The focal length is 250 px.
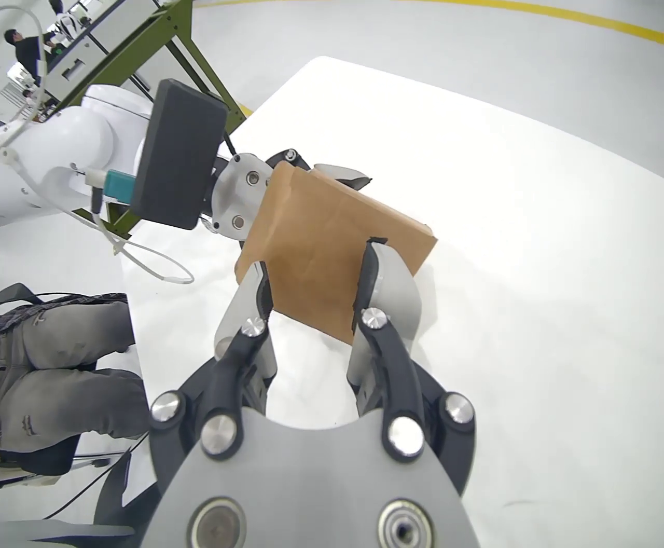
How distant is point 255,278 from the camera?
0.375ft

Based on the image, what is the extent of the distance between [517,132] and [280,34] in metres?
2.887

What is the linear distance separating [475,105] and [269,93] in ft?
6.571

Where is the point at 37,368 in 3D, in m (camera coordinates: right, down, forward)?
(-0.746, 0.273, 0.628)

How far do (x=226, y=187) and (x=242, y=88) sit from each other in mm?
2439

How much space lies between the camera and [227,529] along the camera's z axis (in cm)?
4.7

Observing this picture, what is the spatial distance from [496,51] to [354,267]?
5.700 feet

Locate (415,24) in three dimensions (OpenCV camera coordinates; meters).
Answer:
(0.653, -1.576, 1.494)

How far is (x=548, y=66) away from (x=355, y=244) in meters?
1.618

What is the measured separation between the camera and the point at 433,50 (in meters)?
1.328

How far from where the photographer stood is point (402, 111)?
0.335 m

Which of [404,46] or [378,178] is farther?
[404,46]

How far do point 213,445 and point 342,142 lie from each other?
1.263ft

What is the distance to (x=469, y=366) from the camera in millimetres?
205

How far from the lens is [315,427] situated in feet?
0.791

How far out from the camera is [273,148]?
430 millimetres

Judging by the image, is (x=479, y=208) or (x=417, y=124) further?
(x=417, y=124)

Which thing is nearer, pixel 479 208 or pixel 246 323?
pixel 246 323

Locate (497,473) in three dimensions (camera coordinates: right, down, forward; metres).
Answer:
(0.138, 0.156, 0.172)

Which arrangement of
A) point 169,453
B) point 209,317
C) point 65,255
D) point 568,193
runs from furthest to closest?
point 65,255 → point 209,317 → point 568,193 → point 169,453

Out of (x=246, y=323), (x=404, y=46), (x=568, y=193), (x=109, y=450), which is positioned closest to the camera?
(x=246, y=323)

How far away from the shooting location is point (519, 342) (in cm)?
19.5

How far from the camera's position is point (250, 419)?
2.50 inches
